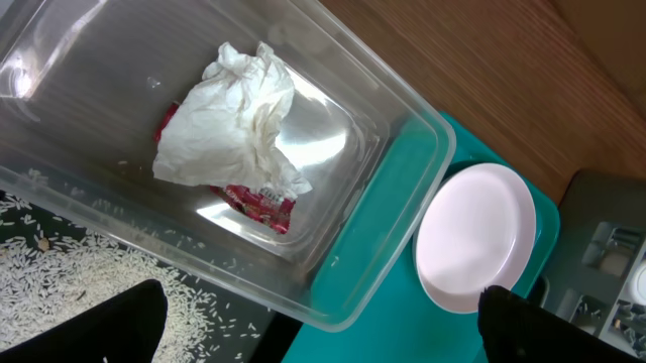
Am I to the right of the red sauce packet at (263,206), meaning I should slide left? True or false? True.
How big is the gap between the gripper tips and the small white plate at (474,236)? 37.5 cm.
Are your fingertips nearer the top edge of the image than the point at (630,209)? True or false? False.
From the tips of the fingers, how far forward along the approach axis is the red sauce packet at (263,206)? 16.7 cm.
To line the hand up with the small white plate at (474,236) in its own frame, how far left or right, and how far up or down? Right 19.0 cm, down 17.3 cm.
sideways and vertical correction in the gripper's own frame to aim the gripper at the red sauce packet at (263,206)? Left 5.1 cm, down 6.7 cm.
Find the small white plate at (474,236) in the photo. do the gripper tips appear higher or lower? Lower.
